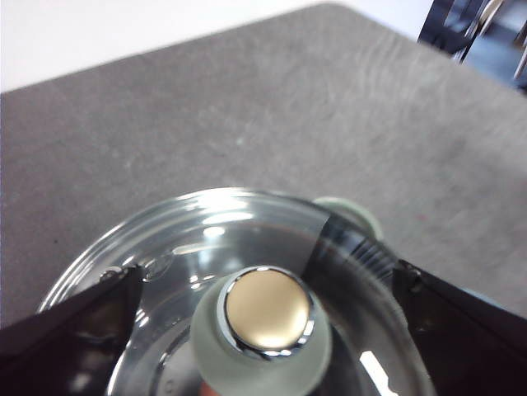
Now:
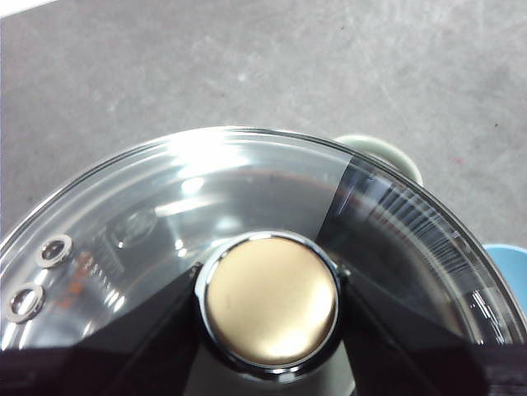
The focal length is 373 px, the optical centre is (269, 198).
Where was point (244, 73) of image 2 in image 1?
[241, 137]
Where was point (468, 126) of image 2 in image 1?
[429, 188]
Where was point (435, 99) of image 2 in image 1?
[402, 164]
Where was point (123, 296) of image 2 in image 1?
[147, 316]
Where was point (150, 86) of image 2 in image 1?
[161, 146]
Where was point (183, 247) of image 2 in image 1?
[196, 281]
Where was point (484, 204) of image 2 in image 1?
[442, 254]
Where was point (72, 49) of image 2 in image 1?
[95, 113]
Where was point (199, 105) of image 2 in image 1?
[203, 164]
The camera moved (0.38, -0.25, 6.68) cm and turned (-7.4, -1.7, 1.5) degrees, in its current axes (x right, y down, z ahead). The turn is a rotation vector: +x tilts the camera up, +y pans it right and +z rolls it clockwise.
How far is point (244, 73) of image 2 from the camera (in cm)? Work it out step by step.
Match in image 1: (241, 137)
Lens distortion: small
Without the rotation = (241, 137) rotated by (7.4, 1.7, -1.5) degrees = (249, 87)
Shift in y = 87 - 73 = 14 px
Pixels from centre = 87 - 198 = -111 px
Depth = (focal length * move down - pixels from centre * move ahead) / shift = (373 * (-0.25) - (-111) * 6.68) / 14 = (-93.25 - (-741.48)) / 14 = 648.23 / 14 = 46.3 cm
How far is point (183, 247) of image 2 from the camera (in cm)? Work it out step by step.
Match in image 1: (196, 281)
Lens distortion: small
Without the rotation = (196, 281) rotated by (7.4, 1.7, -1.5) degrees = (210, 233)
Shift in x = 210 - 183 = 27 px
Pixels from centre = 210 - 269 = -59 px
Depth = (focal length * move right - pixels from centre * move ahead) / shift = (373 * 0.38 - (-59) * 6.68) / 27 = (141.74 - (-394.12)) / 27 = 535.86 / 27 = 19.8 cm
